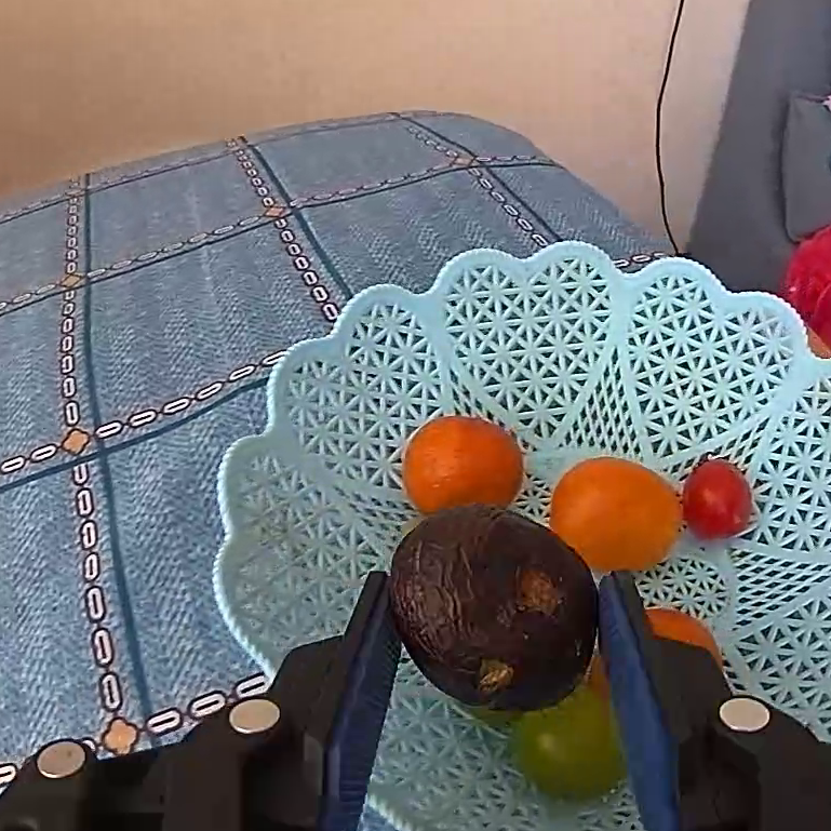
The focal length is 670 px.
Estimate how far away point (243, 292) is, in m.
0.305
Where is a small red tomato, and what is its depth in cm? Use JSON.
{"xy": [719, 498], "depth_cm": 21.4}
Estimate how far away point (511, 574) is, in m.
0.110
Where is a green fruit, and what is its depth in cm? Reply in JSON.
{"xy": [562, 747], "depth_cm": 14.3}
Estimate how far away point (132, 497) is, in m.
0.222
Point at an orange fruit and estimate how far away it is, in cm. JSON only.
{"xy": [616, 513], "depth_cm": 19.8}
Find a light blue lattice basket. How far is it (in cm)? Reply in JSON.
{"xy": [827, 605], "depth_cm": 18.9}
